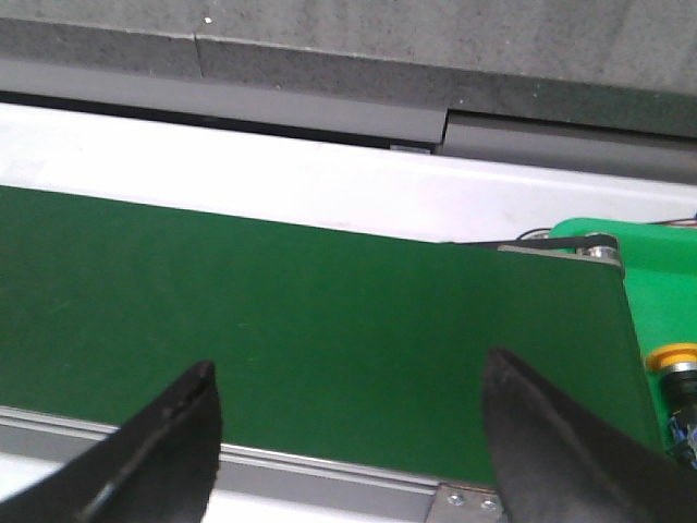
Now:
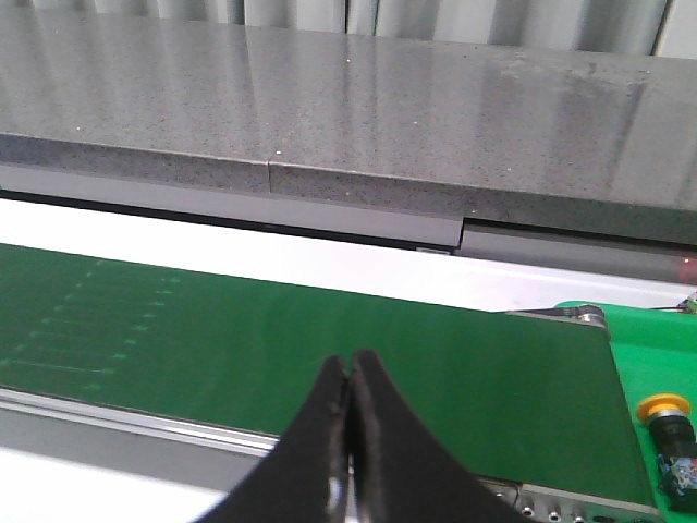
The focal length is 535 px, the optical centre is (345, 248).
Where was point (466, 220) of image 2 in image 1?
[452, 112]
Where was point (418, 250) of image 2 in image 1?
[392, 148]
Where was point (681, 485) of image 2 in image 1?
[696, 457]
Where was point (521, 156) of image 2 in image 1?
[523, 23]
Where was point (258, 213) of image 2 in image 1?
[191, 102]
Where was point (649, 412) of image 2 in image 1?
[663, 362]
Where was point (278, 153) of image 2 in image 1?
[207, 21]
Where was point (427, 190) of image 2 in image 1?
[403, 73]
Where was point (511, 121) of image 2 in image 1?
out of view
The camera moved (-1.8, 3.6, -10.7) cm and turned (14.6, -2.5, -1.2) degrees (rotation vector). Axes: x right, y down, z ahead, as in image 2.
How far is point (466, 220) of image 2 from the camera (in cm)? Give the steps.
In image 1: (452, 112)
Lens distortion: small
Corrected for the turn = (452, 112) rotated by (-14.6, 2.5, 1.2) degrees = (474, 253)
Shift in y = 253 − 220 = 33 px
Pixels from centre = 253 − 248 = 5 px
Depth = (focal length × move down − pixels from centre × move ahead) / shift = (535 × 3.6 − 5 × (-10.7)) / 33 = (1926 − (-53.5)) / 33 = 1979.5 / 33 = 60.0 cm
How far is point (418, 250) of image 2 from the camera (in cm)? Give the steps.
In image 1: (392, 148)
Lens distortion: small
Corrected for the turn = (392, 148) rotated by (-14.6, 2.5, 1.2) degrees = (416, 287)
Shift in y = 287 − 250 = 37 px
Pixels from centre = 287 − 248 = 39 px
Depth = (focal length × move down − pixels from centre × move ahead) / shift = (535 × 3.6 − 39 × (-10.7)) / 37 = (1926 − (-417.3)) / 37 = 2343.3 / 37 = 63.3 cm
